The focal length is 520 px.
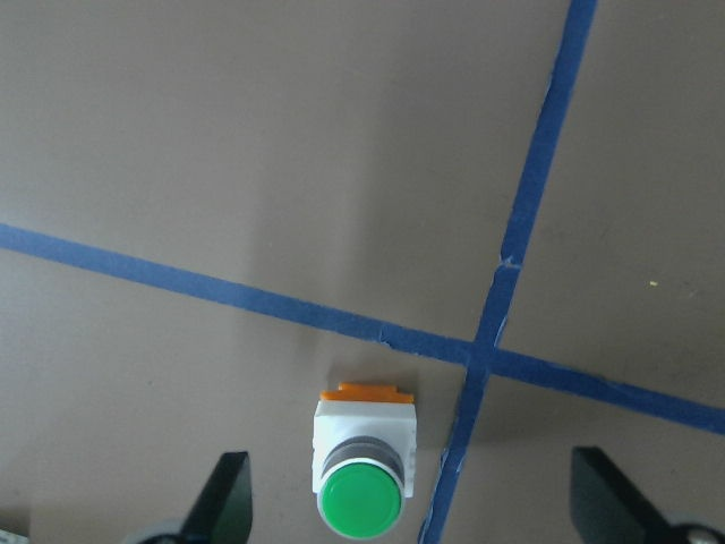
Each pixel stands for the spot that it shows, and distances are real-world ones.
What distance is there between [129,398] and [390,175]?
0.474 feet

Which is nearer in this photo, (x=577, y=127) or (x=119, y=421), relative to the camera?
(x=577, y=127)

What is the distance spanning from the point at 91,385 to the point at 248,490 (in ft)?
0.388

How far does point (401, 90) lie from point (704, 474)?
200 millimetres

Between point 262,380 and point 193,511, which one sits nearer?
point 193,511

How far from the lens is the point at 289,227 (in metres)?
0.210

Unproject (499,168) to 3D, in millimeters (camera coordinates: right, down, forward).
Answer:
(51, -39, 204)

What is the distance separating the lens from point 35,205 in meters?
0.213

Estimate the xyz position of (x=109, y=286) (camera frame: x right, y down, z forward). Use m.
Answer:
(-0.107, 0.007, 0.216)

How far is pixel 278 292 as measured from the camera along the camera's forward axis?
0.702 feet

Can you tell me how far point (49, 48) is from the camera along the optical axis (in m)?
0.205

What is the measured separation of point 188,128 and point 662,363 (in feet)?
0.694

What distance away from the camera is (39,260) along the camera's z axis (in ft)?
0.709

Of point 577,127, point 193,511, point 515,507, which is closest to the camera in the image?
point 193,511

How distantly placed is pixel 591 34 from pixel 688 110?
0.154ft

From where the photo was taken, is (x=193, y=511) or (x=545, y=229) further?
(x=545, y=229)

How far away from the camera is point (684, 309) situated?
0.683 feet

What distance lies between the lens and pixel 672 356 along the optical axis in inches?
8.30

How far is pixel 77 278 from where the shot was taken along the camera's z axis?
0.710 feet

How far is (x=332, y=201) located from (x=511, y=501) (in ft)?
0.481

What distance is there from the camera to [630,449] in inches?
8.52

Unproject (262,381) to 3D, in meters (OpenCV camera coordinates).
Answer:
(-0.045, 0.047, 0.219)

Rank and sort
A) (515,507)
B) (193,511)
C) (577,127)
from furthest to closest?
(515,507) > (577,127) > (193,511)
